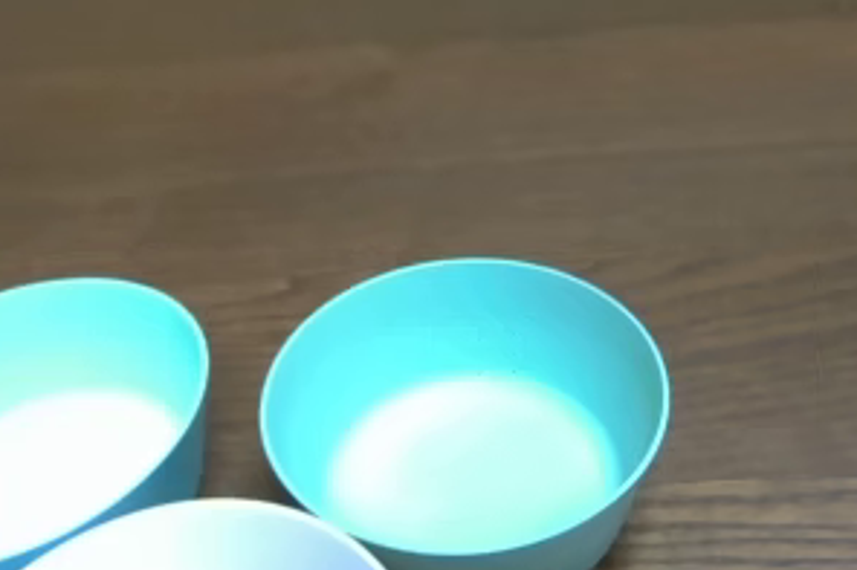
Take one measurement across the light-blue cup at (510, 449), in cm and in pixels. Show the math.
True size ≈ 11.7 cm
Opposite edges: (340, 295), (613, 541)
Size in the image = √((613 - 340)² + (541 - 295)²) = 367 px
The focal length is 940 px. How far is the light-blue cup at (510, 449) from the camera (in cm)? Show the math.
Distance = focal length · true size / size in the image = 940 · 11.7 / 367 = 30.0 cm
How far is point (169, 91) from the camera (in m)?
0.583
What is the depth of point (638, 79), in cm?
54.5
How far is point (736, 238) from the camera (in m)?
0.408
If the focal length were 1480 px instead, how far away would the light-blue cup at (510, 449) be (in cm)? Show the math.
Distance = focal length · true size / size in the image = 1480 · 11.7 / 367 = 47.2 cm
